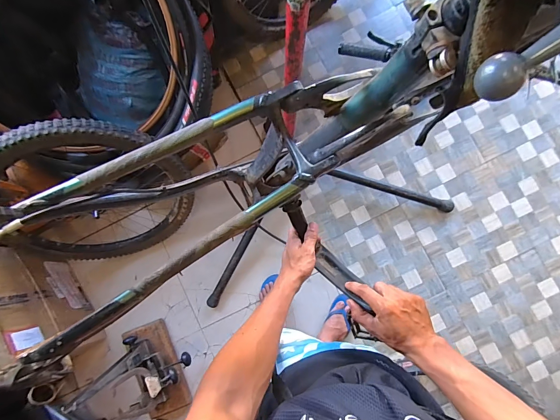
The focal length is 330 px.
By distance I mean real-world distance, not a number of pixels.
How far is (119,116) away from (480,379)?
1.144 m

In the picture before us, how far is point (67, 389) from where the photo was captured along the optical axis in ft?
4.003

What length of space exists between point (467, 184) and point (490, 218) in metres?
0.164

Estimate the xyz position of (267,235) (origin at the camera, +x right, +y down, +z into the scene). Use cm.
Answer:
(-5.3, 11.0, 131.1)

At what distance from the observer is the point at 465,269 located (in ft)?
4.328

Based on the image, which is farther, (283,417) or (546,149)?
(546,149)

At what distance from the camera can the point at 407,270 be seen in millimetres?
1332

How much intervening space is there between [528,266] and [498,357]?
1.246 feet

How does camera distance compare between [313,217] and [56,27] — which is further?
[313,217]

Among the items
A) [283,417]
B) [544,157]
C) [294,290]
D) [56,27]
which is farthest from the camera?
[544,157]

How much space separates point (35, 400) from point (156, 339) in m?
0.927

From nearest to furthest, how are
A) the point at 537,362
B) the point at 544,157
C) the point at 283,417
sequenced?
1. the point at 283,417
2. the point at 537,362
3. the point at 544,157

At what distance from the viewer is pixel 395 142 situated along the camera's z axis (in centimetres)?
142.1

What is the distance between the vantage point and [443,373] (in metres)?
0.435

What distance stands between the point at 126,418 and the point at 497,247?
4.884ft

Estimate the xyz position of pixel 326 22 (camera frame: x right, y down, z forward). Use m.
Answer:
(0.193, -0.787, 1.474)

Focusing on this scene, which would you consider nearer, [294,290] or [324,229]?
[294,290]

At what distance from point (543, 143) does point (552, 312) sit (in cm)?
67.9

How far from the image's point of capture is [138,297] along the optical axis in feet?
1.101

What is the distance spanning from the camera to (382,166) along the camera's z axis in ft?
4.656

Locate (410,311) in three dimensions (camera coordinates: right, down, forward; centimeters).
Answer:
(19.7, 15.6, 49.0)

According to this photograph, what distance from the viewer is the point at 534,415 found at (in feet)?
1.202

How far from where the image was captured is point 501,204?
136.1cm
